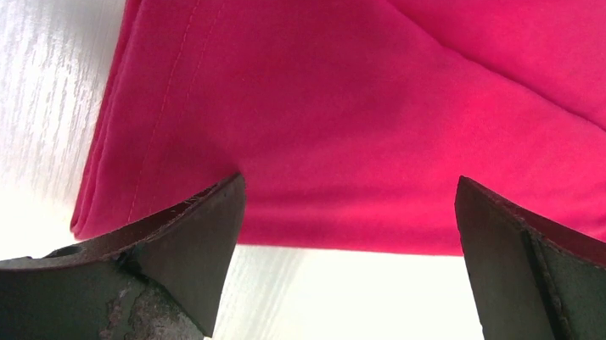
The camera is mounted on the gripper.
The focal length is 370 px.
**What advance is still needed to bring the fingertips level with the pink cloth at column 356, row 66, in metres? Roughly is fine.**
0.04 metres ahead.

